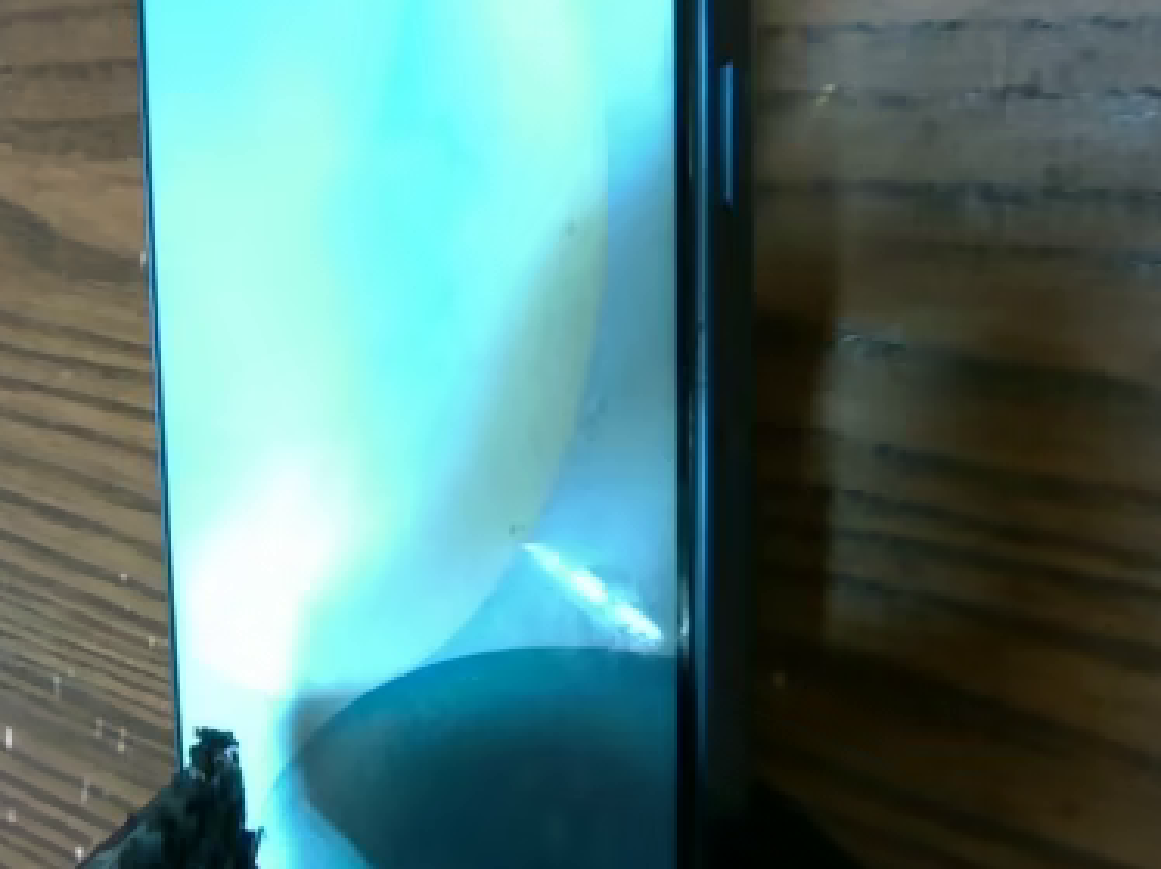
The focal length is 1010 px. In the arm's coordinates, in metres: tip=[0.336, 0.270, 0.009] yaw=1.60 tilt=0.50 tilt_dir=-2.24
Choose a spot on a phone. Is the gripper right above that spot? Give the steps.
Phone: pixel (442, 63)
Spot straight below the gripper: (498, 818)
Offset right in the image ≈ -0.009 m
Offset up in the image ≈ 0.071 m
Image right, in the arm's axes = (cos(yaw), sin(yaw)) = (cos(1.60), sin(1.60)) = (-0.029, 1.000)
Image up, in the arm's axes = (-sin(yaw), cos(yaw)) = (-1.000, -0.029)
Move = offset right * image right + offset up * image up = -0.009 * (-0.029, 1.000) + 0.071 * (-1.000, -0.029) = (-0.071, -0.011) m
Goal = tip + move = (0.336, 0.270) + (-0.071, -0.011) = (0.265, 0.259) m
Distance to move = sqrt((-0.071)^2 + (-0.011)^2) = 0.072 m
Lined up (within 0.02 m)? 0.072 >= 0.02, so no
